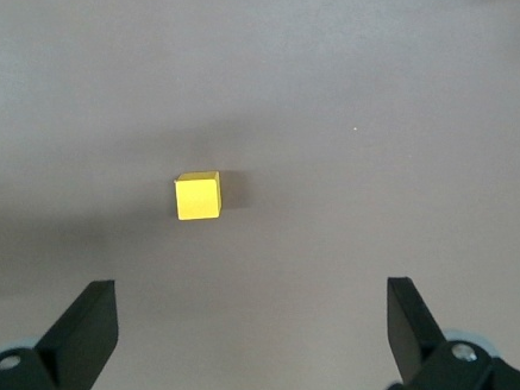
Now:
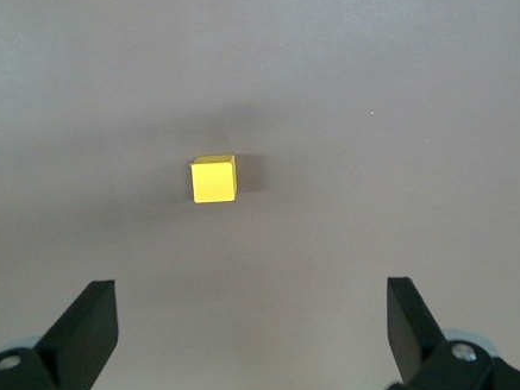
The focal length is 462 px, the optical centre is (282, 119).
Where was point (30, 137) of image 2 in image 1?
[12, 155]
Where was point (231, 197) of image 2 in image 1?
[215, 214]
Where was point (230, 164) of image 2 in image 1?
[214, 181]
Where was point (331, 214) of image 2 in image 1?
[315, 230]
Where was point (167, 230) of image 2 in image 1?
[151, 247]
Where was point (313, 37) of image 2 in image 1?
[296, 54]
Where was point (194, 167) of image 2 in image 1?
[178, 184]
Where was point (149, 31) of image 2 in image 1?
[133, 49]
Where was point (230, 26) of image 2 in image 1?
[214, 44]
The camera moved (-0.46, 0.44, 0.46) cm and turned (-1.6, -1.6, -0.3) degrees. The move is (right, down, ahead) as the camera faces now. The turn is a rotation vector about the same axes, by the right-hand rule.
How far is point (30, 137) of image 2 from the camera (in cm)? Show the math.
Same point in image 1: (12, 155)
Lens distortion: small
Without the rotation = (12, 155) rotated by (1.6, 1.6, 0.3) degrees = (29, 140)
Shift in y = 140 - 137 = 3 px, too small to triangulate
Depth by eye ~ 60.5 cm
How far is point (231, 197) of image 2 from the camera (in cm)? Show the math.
Same point in image 1: (215, 214)
Lens distortion: small
Without the rotation = (215, 214) rotated by (1.6, 1.6, 0.3) degrees = (228, 200)
Shift in x = 228 - 231 = -3 px, too small to triangulate
Depth by eye ~ 56.7 cm
